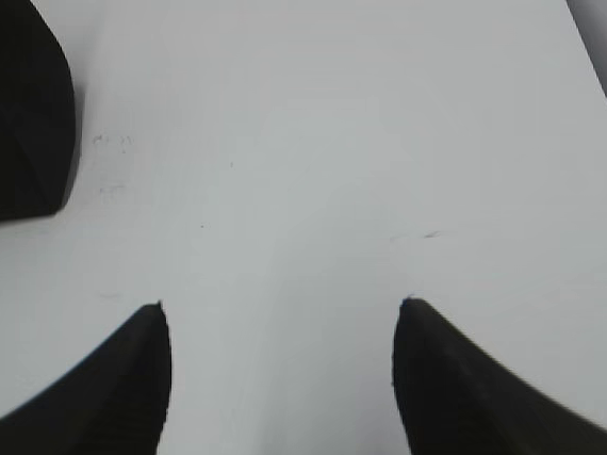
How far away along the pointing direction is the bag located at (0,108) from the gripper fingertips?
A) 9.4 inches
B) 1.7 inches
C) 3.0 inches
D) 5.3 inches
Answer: A) 9.4 inches
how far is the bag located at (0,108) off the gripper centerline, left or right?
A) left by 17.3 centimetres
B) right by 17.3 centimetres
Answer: A) left by 17.3 centimetres
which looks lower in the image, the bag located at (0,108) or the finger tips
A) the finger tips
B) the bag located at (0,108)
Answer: A) the finger tips
